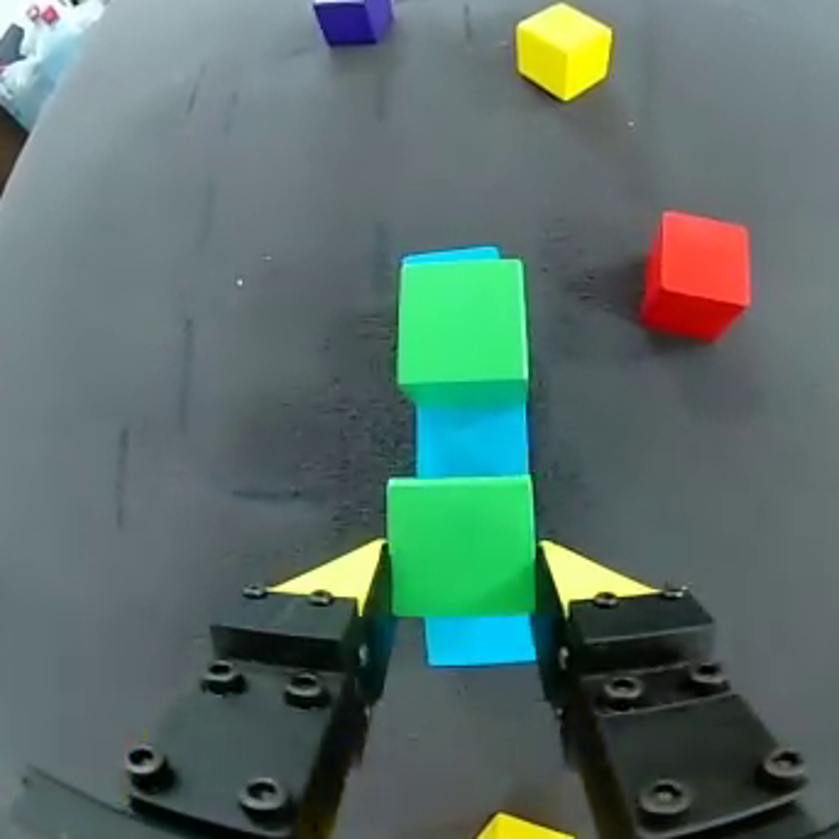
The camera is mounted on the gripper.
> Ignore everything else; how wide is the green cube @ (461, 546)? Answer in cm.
3.0 cm or so.
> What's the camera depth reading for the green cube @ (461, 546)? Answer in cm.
9.9 cm.
